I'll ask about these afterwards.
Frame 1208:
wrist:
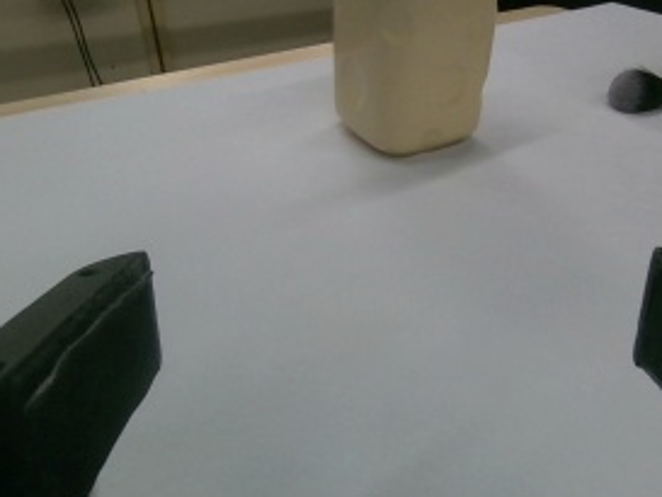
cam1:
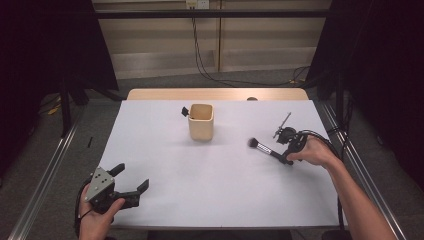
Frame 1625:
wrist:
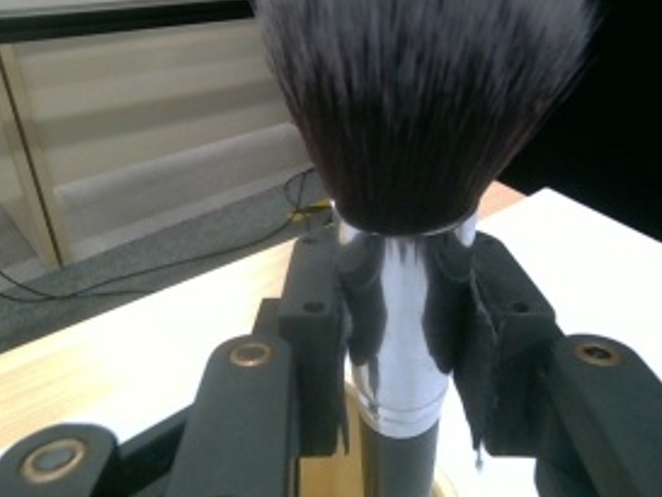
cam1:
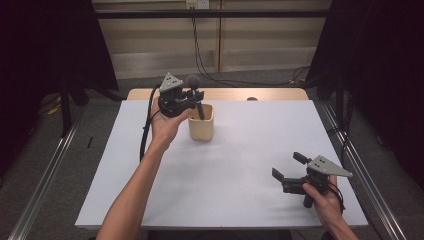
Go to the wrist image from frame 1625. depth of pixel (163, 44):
1331 mm
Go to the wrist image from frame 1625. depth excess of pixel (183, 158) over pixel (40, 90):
473 mm
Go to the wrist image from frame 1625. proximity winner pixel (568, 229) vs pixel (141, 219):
Pixel (568, 229)
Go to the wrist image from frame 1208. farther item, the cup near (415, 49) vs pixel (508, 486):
The cup near (415, 49)
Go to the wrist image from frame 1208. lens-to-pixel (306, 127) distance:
376 mm
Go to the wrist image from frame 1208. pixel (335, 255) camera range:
260 mm
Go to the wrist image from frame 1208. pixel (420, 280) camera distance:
245 mm
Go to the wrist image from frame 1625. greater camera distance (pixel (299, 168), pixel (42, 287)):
Pixel (299, 168)
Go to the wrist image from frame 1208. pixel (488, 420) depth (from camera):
185 mm
